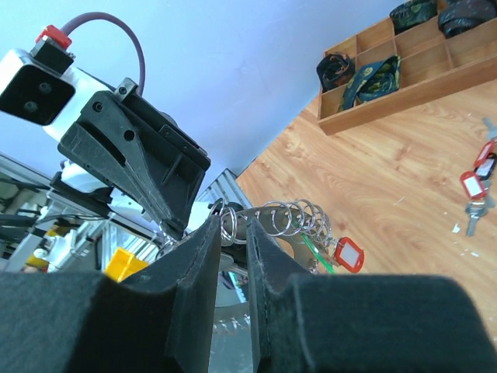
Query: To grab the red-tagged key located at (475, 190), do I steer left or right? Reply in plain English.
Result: Confirmed: right.
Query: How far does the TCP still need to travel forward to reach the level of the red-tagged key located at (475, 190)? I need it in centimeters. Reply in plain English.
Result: Around 18.9 centimetres to go.
